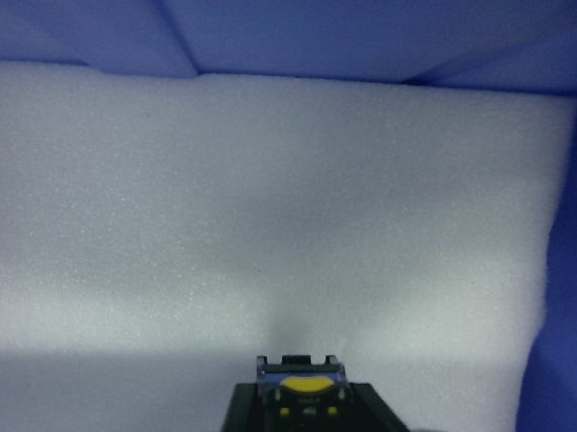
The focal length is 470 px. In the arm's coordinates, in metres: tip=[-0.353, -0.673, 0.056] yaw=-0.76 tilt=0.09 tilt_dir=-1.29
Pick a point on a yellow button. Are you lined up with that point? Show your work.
Yellow button: at (297, 383)
Where the gripper would land: (291, 368)
Gap right in the picture ~ -0.004 m
Gap up in the picture ~ 0.017 m (measured in the arm's xy plane; from this camera angle, the point appears below the landing spot)
Picture right, in the arm's axes = (cos(yaw), sin(yaw)) = (cos(-0.76), sin(-0.76)) = (0.725, -0.689)
Picture up, in the arm's axes = (-sin(yaw), cos(yaw)) = (0.689, 0.725)
Move = gap right * picture right + gap up * picture up = -0.004 * (0.725, -0.689) + 0.017 * (0.689, 0.725) = (0.009, 0.015) m
New position = tip + move = (-0.353, -0.673) + (0.009, 0.015) = (-0.344, -0.658) m
Distance to move = sqrt(0.009**2 + 0.015**2) = 0.017 m
Lined up (within 0.02 m)? 0.017 < 0.02, so yes
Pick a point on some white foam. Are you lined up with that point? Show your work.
White foam: at (151, 234)
Where the gripper would land: (291, 368)
Gap right in the picture ~ -0.054 m
Gap up in the picture ~ 0.058 m
Picture right, in the arm's axes = (cos(yaw), sin(yaw)) = (cos(-0.76), sin(-0.76)) = (0.725, -0.689)
Picture up, in the arm's axes = (-sin(yaw), cos(yaw)) = (0.689, 0.725)
Move = gap right * picture right + gap up * picture up = -0.054 * (0.725, -0.689) + 0.058 * (0.689, 0.725) = (0.001, 0.079) m
New position = tip + move = (-0.353, -0.673) + (0.001, 0.079) = (-0.352, -0.594) m
Distance to move = sqrt(0.001**2 + 0.079**2) = 0.079 m
Lined up (within 0.02 m)? 0.079 >= 0.02, so no
